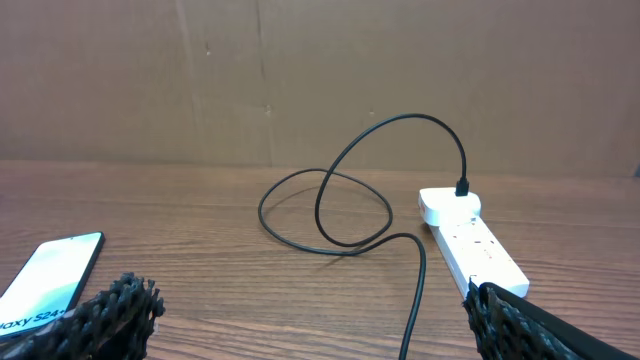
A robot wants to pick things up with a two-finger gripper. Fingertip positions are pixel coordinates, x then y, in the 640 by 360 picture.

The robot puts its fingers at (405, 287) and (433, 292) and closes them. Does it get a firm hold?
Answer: Yes

